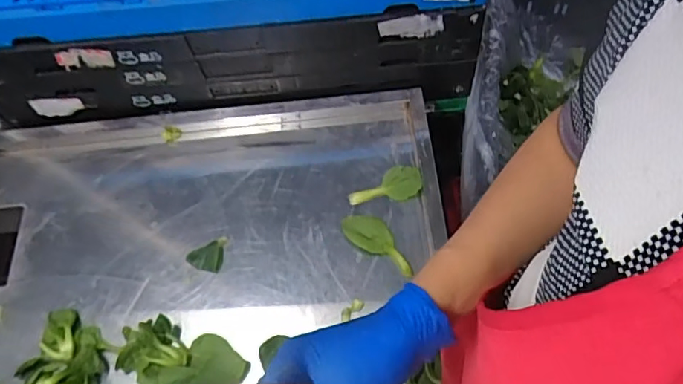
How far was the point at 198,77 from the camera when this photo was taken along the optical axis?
63.6 cm

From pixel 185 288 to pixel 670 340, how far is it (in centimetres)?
51.7

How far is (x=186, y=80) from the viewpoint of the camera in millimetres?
639

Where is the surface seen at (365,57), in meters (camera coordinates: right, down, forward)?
(0.029, -0.160, 0.616)

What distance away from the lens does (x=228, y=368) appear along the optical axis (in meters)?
0.551

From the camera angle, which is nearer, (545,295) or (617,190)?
(617,190)

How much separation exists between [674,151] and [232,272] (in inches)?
19.46

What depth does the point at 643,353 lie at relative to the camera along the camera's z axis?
18.5cm

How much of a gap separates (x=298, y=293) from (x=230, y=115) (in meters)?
0.243

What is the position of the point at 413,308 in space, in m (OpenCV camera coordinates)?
(0.050, 0.079, 0.355)

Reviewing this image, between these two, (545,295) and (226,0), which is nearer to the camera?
(545,295)

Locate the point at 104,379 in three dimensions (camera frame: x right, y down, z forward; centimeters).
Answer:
(-23.6, 19.0, 56.6)

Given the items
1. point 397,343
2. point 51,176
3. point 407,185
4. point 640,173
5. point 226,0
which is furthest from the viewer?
point 51,176

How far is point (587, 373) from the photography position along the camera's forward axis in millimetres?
213

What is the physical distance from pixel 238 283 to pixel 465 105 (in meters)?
0.375

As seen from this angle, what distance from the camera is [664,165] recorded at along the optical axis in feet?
0.630

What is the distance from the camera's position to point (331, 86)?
0.659 metres

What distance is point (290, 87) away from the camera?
0.659m

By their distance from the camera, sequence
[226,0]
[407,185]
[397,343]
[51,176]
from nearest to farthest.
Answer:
[397,343], [226,0], [407,185], [51,176]

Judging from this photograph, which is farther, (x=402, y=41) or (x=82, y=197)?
(x=82, y=197)

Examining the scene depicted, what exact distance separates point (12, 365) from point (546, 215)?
1.856 ft

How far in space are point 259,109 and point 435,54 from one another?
230 millimetres

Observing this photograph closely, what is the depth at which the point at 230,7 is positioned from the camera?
0.553m
